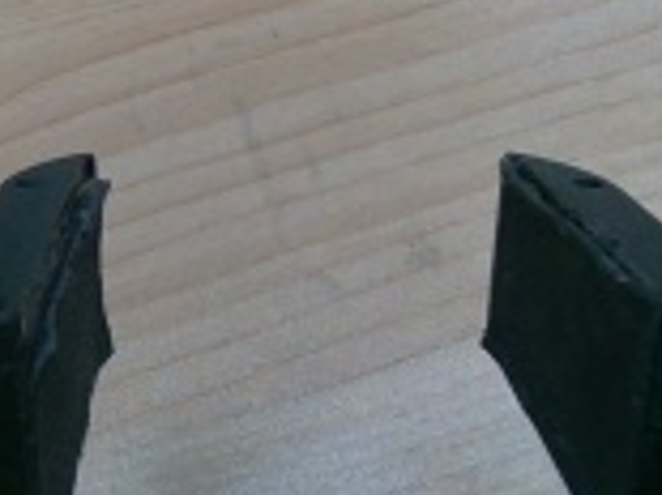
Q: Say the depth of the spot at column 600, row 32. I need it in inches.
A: 6.9 in
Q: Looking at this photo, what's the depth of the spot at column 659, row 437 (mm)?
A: 78 mm
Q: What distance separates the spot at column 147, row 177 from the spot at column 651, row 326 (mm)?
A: 104 mm
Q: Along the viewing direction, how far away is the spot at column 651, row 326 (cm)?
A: 7.5 cm
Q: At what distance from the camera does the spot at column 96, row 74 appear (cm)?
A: 17.2 cm
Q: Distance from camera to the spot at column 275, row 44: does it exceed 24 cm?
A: No
